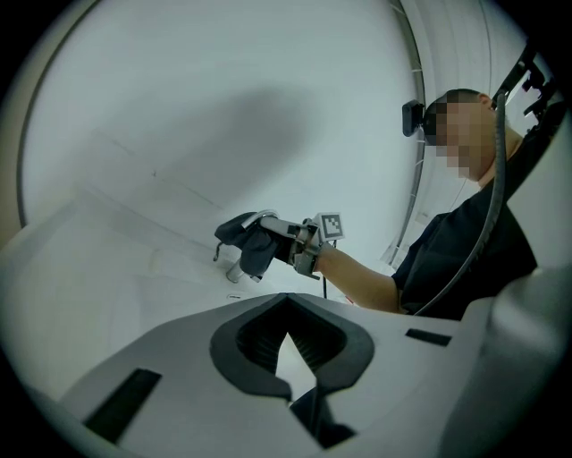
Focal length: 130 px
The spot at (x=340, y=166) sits 21 inches from the camera.
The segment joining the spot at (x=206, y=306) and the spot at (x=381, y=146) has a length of 44 inches.
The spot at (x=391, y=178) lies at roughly 37 inches from the camera.
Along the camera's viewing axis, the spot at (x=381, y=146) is 25 inches out.
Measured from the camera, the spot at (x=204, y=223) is 14 inches away.
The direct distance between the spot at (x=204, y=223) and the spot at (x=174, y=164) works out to 7 inches.
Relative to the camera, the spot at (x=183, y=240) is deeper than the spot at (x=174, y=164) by 4 inches.
